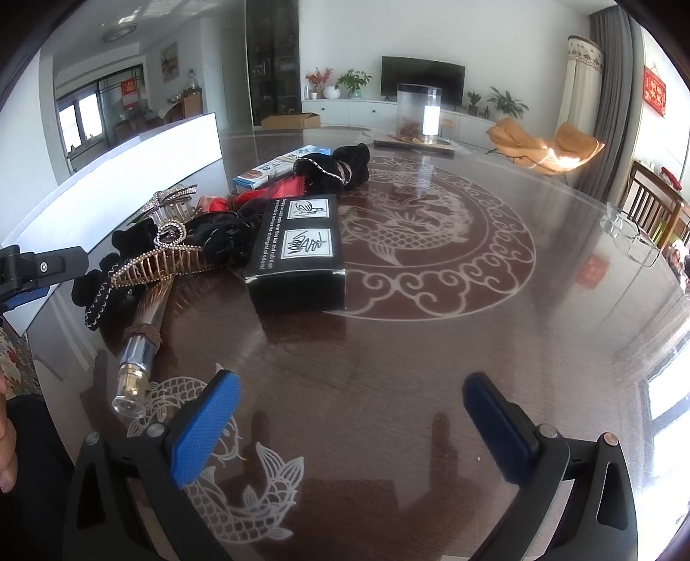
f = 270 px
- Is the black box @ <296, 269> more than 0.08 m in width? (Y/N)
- N.
